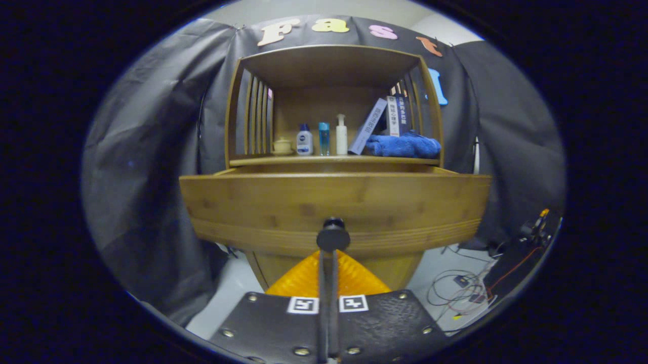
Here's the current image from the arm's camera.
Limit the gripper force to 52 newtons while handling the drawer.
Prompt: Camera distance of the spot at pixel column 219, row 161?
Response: 64.1 centimetres

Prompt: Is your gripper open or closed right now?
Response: The orange fingers are partly hidden behind the drawer, so I can't tell for sure whether it's open or closed.

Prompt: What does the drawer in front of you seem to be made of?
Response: Wood

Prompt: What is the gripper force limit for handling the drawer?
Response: The gripper force limit is 52 newtons.

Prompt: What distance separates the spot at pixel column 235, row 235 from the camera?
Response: 16.5 centimetres

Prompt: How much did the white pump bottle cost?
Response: Can't tell from a photo

